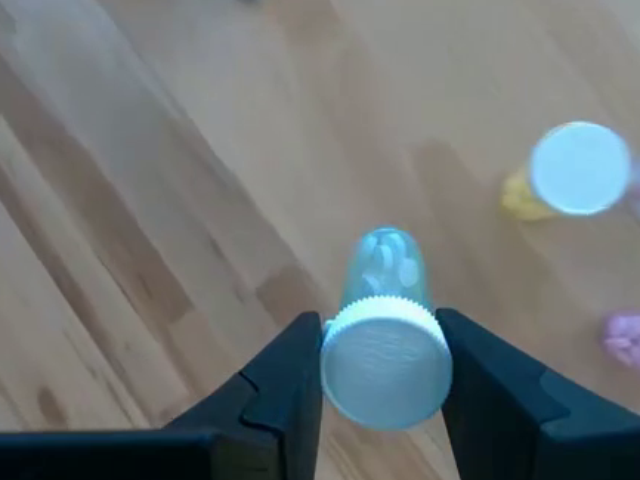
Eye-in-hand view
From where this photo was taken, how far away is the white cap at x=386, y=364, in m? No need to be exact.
0.09

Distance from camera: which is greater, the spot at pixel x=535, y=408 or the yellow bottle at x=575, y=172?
yellow bottle at x=575, y=172

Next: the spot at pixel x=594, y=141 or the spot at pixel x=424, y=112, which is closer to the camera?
spot at pixel x=594, y=141

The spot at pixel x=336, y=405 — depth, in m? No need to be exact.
0.09

